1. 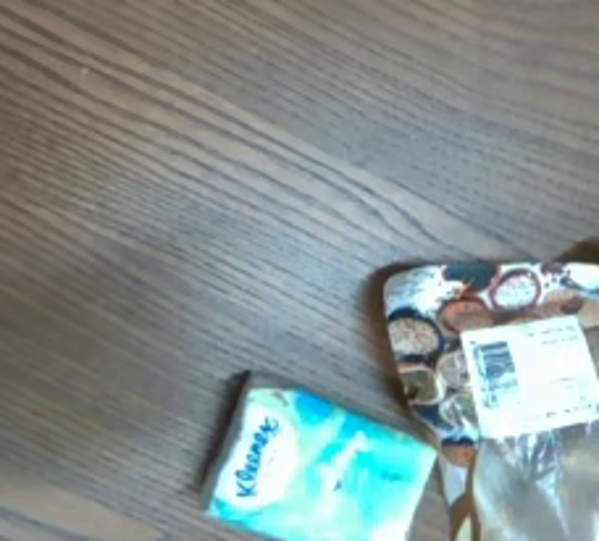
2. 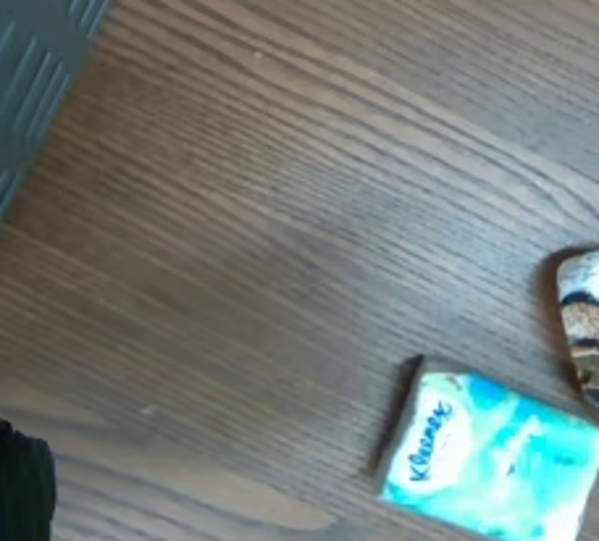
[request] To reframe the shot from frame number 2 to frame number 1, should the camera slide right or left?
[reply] right
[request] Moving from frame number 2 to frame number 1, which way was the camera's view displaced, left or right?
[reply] right
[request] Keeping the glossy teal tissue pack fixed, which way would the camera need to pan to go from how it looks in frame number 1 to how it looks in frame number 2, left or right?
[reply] left
